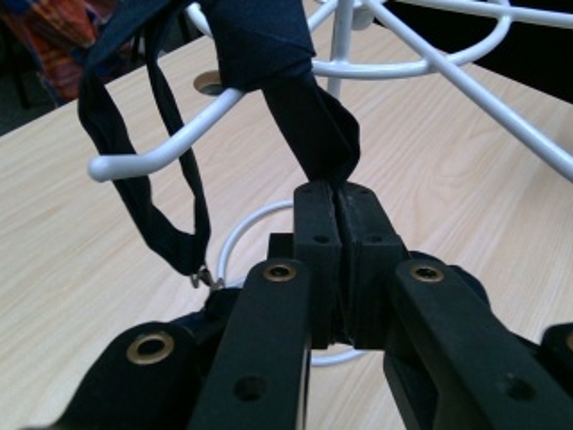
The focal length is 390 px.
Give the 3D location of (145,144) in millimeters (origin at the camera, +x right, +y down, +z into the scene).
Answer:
(-133, -67, 374)

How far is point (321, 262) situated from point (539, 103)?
479 mm

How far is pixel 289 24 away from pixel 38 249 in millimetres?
292

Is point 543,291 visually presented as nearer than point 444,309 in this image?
No

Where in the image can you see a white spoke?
[167,153]

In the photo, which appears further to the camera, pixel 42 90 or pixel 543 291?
pixel 42 90

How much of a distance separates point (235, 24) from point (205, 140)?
0.30 m

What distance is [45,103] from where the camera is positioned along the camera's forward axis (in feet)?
4.80

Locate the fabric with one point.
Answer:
[310, 115]

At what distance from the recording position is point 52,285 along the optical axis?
0.920ft

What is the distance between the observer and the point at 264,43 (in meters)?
0.09

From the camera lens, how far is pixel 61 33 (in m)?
0.85

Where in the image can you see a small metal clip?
(206, 278)

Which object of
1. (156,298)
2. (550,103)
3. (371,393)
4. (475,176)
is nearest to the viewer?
(371,393)

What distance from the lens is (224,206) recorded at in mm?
329

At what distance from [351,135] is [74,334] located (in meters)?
0.24

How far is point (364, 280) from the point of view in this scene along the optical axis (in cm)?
8.4

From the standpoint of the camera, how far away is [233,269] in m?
0.29

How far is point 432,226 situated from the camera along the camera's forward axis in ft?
1.05

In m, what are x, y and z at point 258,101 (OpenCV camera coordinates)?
(-0.029, -0.122, 0.418)
